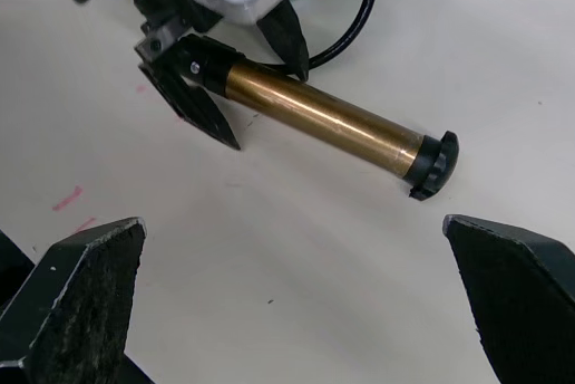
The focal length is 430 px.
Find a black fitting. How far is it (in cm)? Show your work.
Location: (429, 172)
Edge pixels: (416, 198), (449, 132)
Apparent size = √((449 - 416)² + (198 - 132)²) = 74 px
Actual size ≈ 4.5 cm
Distance from the camera = focal length · actual size / apparent size = 430 · 4.5 / 74 = 26.1 cm
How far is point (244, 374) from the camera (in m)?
0.226
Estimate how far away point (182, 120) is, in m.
0.294
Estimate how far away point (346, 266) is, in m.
0.251
